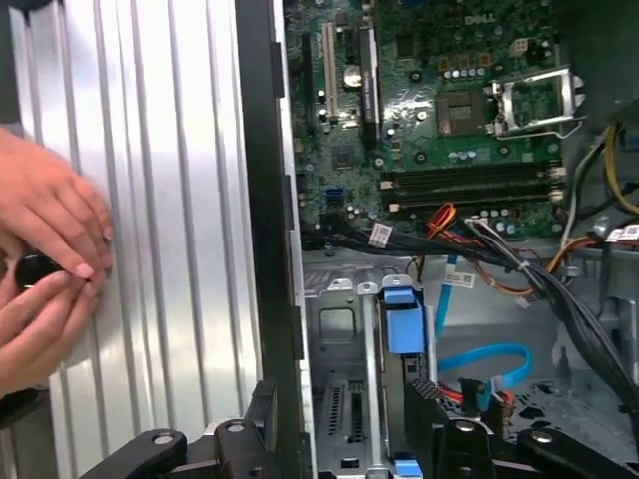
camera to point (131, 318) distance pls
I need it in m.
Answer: Approximately 0.421 metres.
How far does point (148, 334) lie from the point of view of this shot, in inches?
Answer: Approximately 16.5 inches.
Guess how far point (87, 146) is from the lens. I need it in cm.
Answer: Approximately 41.7 centimetres.
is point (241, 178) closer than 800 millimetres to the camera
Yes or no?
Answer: Yes.
